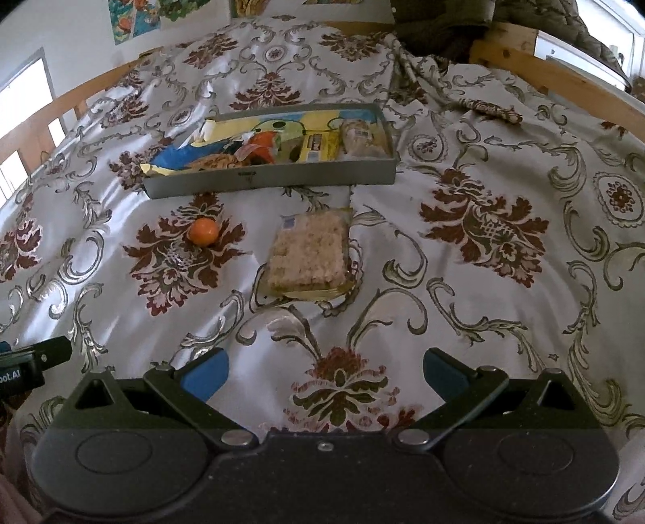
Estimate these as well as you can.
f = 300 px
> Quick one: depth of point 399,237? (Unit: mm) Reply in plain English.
The distance between the lens and point 399,237 is 278 mm.
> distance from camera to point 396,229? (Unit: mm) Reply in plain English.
The image puts point 396,229 at a depth of 283 mm.
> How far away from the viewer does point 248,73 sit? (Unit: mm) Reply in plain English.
Point 248,73 has a depth from the camera of 612 mm.
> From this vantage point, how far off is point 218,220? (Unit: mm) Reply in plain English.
The estimated depth of point 218,220 from the camera is 349 mm.
